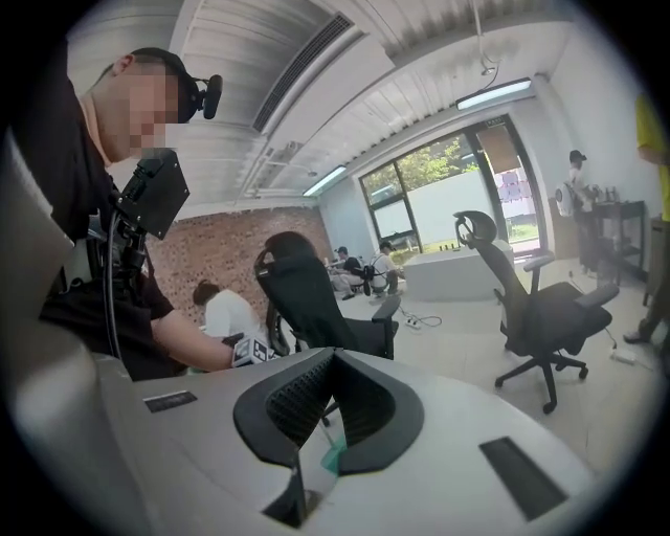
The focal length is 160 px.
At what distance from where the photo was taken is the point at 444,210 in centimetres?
361.4

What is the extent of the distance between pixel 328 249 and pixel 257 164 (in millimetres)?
4027

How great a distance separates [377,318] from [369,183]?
16.739 feet

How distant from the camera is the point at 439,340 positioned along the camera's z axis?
5.478 feet

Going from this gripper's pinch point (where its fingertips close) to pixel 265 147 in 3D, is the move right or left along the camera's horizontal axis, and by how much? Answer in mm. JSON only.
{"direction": "left", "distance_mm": 1189}

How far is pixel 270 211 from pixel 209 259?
2.349 meters

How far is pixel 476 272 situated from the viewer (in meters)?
1.981

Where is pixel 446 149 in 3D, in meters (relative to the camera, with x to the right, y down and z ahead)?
(3.106, -3.112, 3.074)

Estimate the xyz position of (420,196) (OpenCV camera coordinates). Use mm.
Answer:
(2568, -1976, 3935)

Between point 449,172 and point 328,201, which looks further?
point 328,201

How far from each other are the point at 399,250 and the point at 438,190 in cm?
211.2

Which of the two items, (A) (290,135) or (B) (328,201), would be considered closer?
(A) (290,135)

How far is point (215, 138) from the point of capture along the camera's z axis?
6.393 feet

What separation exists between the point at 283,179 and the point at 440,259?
14.871 feet

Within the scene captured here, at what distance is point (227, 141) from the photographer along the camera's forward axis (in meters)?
2.168

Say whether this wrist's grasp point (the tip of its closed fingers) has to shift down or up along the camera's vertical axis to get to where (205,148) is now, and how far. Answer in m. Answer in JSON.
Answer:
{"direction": "up", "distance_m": 2.212}

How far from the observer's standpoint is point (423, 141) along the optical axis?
10.718 feet

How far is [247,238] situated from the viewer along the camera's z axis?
418.6 cm

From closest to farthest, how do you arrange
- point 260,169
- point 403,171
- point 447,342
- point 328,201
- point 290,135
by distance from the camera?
1. point 447,342
2. point 290,135
3. point 260,169
4. point 403,171
5. point 328,201

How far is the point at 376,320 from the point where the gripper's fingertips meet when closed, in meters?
0.905

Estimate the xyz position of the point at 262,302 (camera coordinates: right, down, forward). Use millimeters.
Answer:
(-1931, 1039, 4231)

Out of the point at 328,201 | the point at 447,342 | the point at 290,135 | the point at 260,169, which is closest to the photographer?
the point at 447,342

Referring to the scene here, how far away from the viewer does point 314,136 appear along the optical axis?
2.578 metres

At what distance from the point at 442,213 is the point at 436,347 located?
143.61 inches

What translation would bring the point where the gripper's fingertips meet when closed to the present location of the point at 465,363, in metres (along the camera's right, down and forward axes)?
(1.357, 0.930, 1.030)

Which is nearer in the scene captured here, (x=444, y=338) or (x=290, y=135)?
(x=444, y=338)

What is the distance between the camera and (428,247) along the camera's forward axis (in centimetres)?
415.7
